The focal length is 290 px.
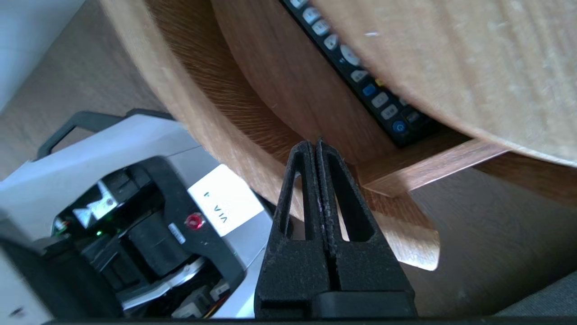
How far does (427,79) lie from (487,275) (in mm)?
733

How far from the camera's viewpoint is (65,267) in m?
0.337

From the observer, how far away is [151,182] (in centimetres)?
57.0

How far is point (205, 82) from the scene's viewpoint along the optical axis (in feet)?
0.467

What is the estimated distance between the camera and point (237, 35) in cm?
20.0

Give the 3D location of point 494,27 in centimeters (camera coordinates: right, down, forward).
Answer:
(7.7, -5.0, 10.7)

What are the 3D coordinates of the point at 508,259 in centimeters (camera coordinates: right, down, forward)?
(49.1, 21.8, 63.8)

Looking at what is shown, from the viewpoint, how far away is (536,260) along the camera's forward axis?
62.8 centimetres

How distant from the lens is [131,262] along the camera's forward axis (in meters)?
0.587

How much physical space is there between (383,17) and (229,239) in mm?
482

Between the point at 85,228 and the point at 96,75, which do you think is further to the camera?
the point at 96,75

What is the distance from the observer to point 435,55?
11.3 cm

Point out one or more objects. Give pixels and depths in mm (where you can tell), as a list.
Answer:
- open drawer [212, 118]: 132 mm
- remote [356, 67]

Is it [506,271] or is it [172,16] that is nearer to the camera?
[172,16]

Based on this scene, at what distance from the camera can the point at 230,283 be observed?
539 millimetres

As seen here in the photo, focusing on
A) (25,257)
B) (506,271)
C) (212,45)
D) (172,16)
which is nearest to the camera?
(172,16)

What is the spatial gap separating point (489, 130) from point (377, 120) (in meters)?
0.086

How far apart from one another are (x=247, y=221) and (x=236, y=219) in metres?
0.021
